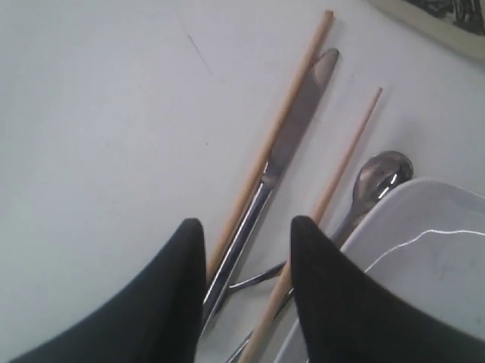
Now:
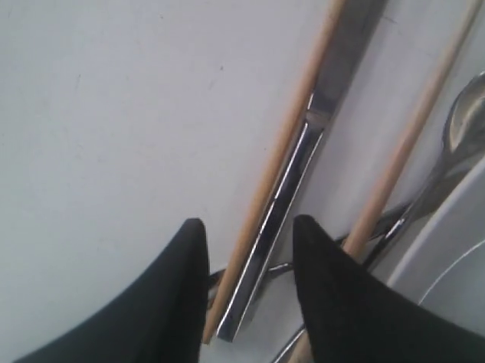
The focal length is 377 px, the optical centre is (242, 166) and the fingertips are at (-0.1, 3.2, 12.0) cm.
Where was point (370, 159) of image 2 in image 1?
[303, 210]
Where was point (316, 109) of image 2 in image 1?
[269, 173]
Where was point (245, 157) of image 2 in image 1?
[217, 205]
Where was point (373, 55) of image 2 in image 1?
[307, 141]
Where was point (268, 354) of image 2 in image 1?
[224, 355]
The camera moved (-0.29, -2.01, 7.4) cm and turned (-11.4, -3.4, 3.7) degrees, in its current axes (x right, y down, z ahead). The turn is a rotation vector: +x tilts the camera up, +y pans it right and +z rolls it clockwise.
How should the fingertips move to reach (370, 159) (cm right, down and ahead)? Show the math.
Match in image 1: (303, 210)
Lens distortion: small
With the camera's turn undone = (303, 210) rotated by (11.4, 3.4, -3.7) degrees = (326, 130)
Parallax in x = 326 − 370 = -44 px
Pixels from centre = 326 − 242 = 84 px
Depth = (focal length × move right − pixels from centre × move ahead) ÷ parallax = (377 × (-0.29) − 84 × 7.4) ÷ (-44) = (-109.33 − 621.6) ÷ (-44) = -730.93 ÷ (-44) = 16.6 cm
Right of the camera = (x − centre x) × depth ÷ focal length = (370 − 242) × 16.6 ÷ 377 = 5.6 cm
Down from the camera = (y − centre y) × depth ÷ focal length = (159 − 166) × 16.6 ÷ 377 = -0.3 cm
Offset = (right, down, depth) − fingertips = (5.6, -0.3, 16.6) − (-0.1, 3.2, 12.0) = (5.7, -3.5, 4.6) cm
Between the fingers? no
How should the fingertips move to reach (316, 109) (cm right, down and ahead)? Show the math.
Match in image 1: (269, 173)
Lens distortion: small
With the camera's turn undone = (269, 173) rotated by (11.4, 3.4, -3.7) degrees = (290, 95)
Parallax in x = 290 − 316 = -26 px
Pixels from centre = 290 − 242 = 48 px
Depth = (focal length × move right − pixels from centre × move ahead) ÷ parallax = (377 × (-0.29) − 48 × 7.4) ÷ (-26) = (-109.33 − 355.2) ÷ (-26) = -464.53 ÷ (-26) = 17.9 cm
Right of the camera = (x − centre x) × depth ÷ focal length = (316 − 242) × 17.9 ÷ 377 = 3.5 cm
Down from the camera = (y − centre y) × depth ÷ focal length = (109 − 166) × 17.9 ÷ 377 = -2.7 cm
Offset = (right, down, depth) − fingertips = (3.5, -2.7, 17.9) − (-0.1, 3.2, 12.0) = (3.6, -5.9, 5.9) cm
Between the fingers? no
